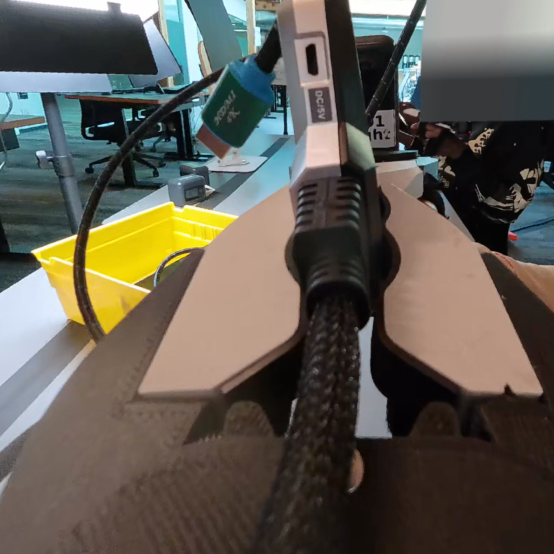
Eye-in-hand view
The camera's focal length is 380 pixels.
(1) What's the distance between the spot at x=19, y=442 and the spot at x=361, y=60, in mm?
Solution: Approximately 443 millimetres.
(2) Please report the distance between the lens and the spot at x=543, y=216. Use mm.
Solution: The depth is 2573 millimetres.
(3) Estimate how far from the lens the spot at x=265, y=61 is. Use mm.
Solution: It's about 108 millimetres away.
